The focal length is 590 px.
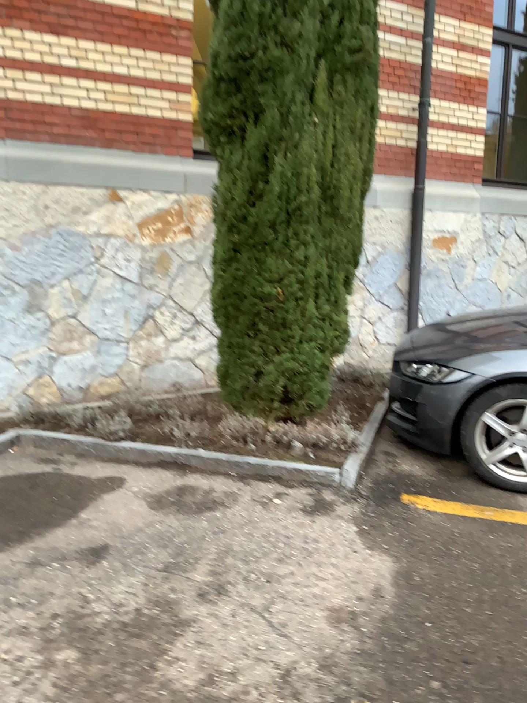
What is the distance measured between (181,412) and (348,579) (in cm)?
189

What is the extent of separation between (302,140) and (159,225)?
177 centimetres

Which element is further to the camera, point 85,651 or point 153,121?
point 153,121

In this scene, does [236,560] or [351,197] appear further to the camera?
[351,197]

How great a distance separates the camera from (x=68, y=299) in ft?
14.8

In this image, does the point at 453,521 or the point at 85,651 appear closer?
the point at 85,651

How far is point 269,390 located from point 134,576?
1561mm

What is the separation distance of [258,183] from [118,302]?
5.88 feet

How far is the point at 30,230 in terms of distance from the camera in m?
4.30

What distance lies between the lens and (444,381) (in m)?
3.38

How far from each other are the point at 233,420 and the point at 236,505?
0.83m

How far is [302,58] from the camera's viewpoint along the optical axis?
332 centimetres

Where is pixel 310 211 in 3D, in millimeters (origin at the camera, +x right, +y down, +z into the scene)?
(280, -776, 3434)

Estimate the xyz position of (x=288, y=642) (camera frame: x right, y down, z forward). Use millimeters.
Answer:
(90, 1039, 2037)

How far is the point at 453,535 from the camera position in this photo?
2.74 metres

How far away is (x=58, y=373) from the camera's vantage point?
4.57 metres

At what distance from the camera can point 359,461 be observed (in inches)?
132

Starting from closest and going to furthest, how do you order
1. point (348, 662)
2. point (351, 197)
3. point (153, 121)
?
1. point (348, 662)
2. point (351, 197)
3. point (153, 121)

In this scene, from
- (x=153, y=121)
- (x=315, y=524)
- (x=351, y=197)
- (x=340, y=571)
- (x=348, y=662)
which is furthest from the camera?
(x=153, y=121)

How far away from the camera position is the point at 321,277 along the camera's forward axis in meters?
3.56

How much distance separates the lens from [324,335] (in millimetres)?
3645

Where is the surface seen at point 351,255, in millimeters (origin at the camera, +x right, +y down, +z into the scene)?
(570, -566, 3752)

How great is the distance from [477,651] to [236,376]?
83.3 inches
